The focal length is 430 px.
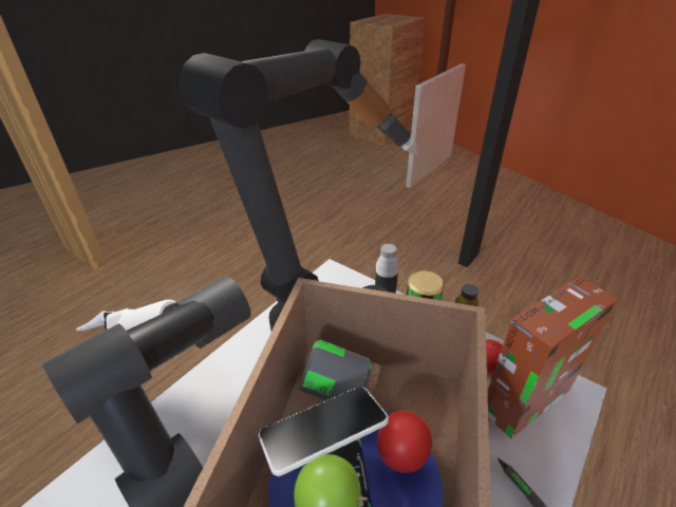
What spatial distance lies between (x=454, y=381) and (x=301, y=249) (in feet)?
5.829

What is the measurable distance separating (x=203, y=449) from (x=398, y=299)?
37.9cm

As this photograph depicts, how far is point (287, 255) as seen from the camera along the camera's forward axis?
2.307ft

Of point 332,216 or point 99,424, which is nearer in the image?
point 99,424

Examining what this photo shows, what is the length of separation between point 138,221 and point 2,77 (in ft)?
3.630

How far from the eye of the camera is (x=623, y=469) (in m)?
1.443

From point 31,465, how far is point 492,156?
2.159 metres

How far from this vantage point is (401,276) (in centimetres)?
225.8

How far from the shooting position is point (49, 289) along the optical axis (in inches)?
86.43

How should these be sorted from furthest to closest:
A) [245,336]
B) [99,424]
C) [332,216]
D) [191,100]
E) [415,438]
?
[332,216] → [245,336] → [415,438] → [191,100] → [99,424]

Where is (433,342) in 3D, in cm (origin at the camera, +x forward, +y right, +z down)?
(70.6, 15.9, 14.8)

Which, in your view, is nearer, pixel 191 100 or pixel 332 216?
pixel 191 100

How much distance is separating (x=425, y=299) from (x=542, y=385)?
0.658 feet

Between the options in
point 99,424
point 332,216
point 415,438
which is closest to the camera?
point 99,424

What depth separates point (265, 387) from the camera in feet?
1.934

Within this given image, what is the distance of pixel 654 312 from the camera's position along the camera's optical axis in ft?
6.664

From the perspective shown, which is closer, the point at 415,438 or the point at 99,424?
the point at 99,424

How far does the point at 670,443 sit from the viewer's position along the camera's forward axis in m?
1.516

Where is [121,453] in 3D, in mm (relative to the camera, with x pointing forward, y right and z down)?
(479, -243, 225)

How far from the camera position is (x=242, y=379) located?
2.469 feet

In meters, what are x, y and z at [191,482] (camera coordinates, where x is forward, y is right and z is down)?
(0.508, -0.175, 0.273)

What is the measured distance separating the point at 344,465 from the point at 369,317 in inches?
10.32

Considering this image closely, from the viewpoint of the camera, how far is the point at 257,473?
60.8 centimetres
